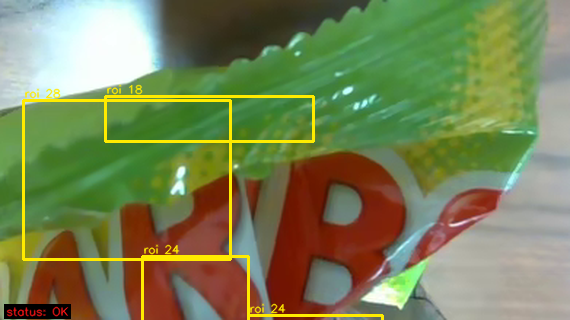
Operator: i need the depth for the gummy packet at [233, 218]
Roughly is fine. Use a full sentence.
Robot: By my estimate, the gummy packet at [233, 218] is 3 inches from the camera.
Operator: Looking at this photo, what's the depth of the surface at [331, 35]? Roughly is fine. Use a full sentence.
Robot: The camera depth at the surface at [331, 35] is 3 inches.
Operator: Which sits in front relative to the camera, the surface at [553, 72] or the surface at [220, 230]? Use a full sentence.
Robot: Of the surface at [553, 72] and the surface at [220, 230], the one in front from the camera's view is the surface at [220, 230].
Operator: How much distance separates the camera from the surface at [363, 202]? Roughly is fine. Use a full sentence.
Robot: The z-distance from the camera to the surface at [363, 202] is 3 inches.
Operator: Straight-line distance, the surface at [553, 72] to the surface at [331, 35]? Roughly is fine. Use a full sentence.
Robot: distance from the surface at [553, 72] to the surface at [331, 35] is roughly 5 inches
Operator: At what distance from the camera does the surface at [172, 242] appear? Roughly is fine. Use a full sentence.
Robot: In camera coordinates, the surface at [172, 242] has a depth of 3 inches.
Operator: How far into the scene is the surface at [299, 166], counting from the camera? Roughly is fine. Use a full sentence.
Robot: The surface at [299, 166] lies at roughly 3 inches from the camera.
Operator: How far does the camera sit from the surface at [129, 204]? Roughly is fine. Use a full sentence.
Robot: The estimated depth of the surface at [129, 204] from the camera is 3 inches.
